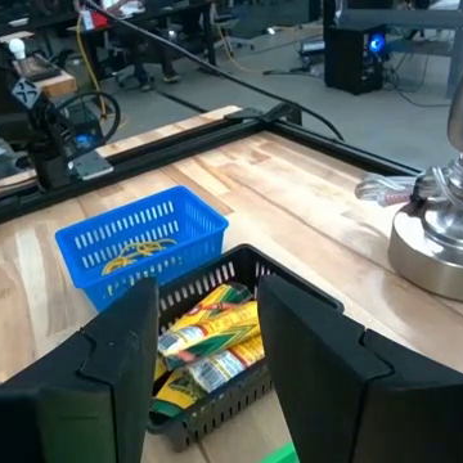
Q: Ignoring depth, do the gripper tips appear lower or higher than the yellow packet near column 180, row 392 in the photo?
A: The gripper tips are higher in the photo.
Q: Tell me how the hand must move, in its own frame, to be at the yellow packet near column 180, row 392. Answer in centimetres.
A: The hand-frame displacement from the fingertips to the yellow packet near column 180, row 392 is 0.7 centimetres left, 15.4 centimetres down and 13.8 centimetres forward.
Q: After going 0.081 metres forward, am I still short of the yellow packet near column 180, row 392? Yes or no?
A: Yes
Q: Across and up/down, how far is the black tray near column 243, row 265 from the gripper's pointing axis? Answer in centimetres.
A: In the gripper's own frame, pointing the fingers straight at the black tray near column 243, row 265 calls for a shift of 4.8 centimetres right and 10.3 centimetres down.
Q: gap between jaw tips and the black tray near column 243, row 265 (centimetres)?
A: From the fingertips, the distance to the black tray near column 243, row 265 comes to 26.3 centimetres.
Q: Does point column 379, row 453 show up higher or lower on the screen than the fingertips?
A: Point column 379, row 453 is lower in the picture.
